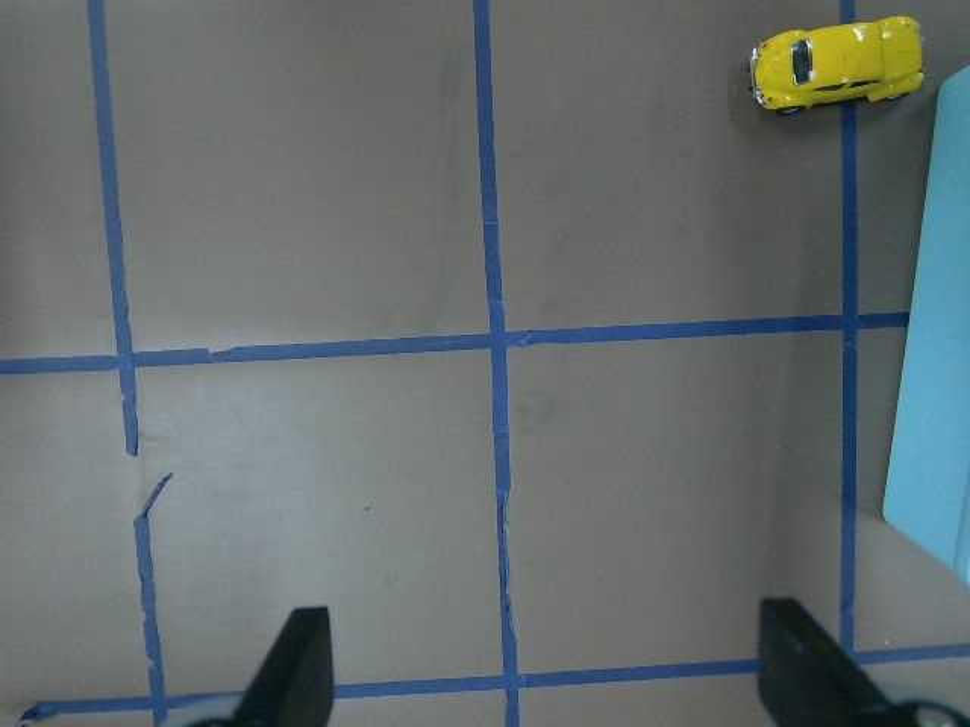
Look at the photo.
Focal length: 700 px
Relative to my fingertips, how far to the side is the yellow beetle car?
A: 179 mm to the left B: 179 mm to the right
B
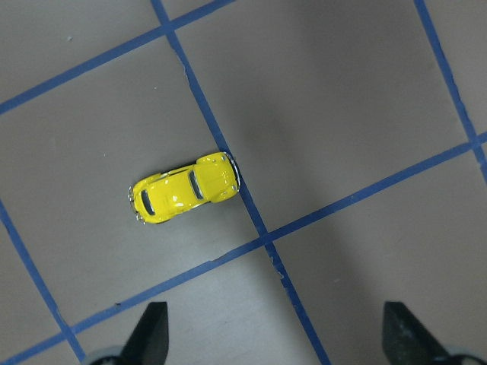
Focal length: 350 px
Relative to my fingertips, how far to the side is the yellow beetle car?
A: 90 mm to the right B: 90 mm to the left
B
